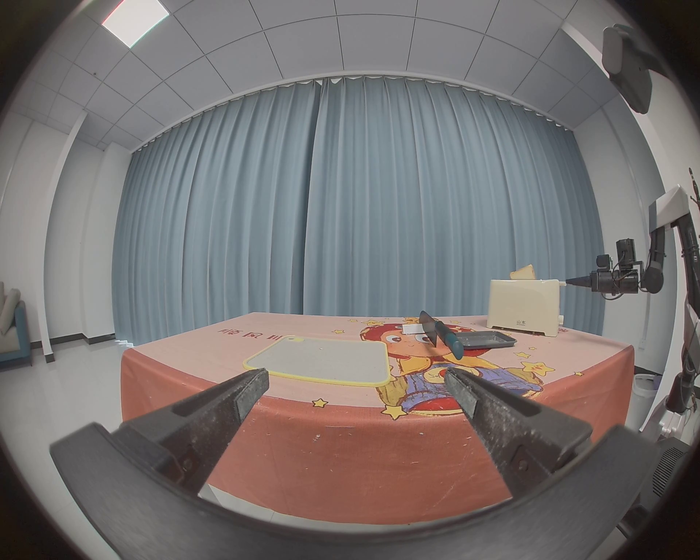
Q: Which one is closer to the lens, point <478, 301> or point <237, 401>, in this image?
A: point <237, 401>
Q: How far away from the viewer does point <266, 115> sit? Write numbers in words.
A: one hundred thirty-three centimetres
Q: From the camera, how far is point <250, 217>? Write numbers in words.
A: one hundred thirty-one centimetres
Q: How far from the camera would you say point <403, 185> is? Write numbers in words.
A: one hundred twenty-six centimetres
Q: Estimate the distance between the camera and point <490, 279>. Write numbers in words.
A: one hundred twenty centimetres
